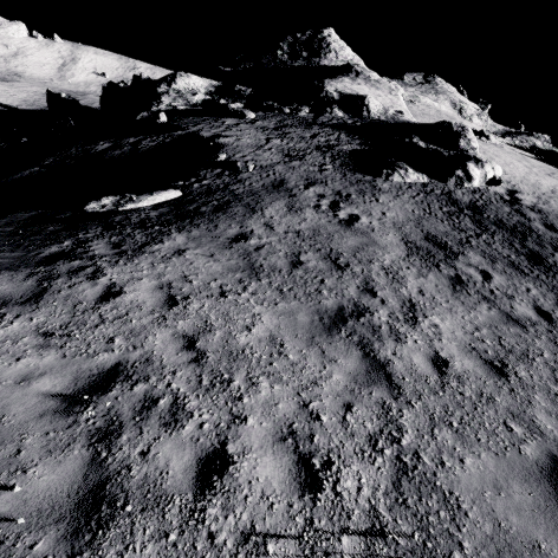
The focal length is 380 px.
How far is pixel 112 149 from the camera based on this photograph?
19.2 meters

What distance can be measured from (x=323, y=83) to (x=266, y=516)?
111 ft

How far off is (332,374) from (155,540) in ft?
10.6

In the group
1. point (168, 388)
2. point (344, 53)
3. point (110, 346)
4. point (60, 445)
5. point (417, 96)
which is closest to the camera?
point (60, 445)

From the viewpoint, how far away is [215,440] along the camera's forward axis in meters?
4.22

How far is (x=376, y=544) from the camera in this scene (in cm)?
340

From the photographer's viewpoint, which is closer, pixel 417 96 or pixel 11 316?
pixel 11 316

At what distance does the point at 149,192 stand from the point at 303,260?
627 cm

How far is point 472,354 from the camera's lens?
6.58m

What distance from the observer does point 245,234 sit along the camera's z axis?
10408mm

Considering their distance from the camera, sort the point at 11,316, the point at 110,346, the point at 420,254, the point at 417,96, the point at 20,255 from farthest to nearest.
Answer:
the point at 417,96 > the point at 420,254 > the point at 20,255 > the point at 11,316 > the point at 110,346

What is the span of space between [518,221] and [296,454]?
568 inches

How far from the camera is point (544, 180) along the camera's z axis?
885 inches

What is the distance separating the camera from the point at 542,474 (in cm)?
428

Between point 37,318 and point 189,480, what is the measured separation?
3.84 meters

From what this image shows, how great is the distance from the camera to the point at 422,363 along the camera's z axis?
20.1 feet

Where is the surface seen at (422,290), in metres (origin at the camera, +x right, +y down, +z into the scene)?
(3.31, 0.29, 8.62)

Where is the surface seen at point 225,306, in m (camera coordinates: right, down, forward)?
(-0.99, 0.54, 7.01)

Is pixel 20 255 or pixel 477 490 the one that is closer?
pixel 477 490

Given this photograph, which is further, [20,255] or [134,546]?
[20,255]

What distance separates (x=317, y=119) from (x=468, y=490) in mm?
26630

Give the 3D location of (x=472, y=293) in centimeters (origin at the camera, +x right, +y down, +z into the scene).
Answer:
(460, 38, 886)

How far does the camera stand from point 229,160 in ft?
56.3
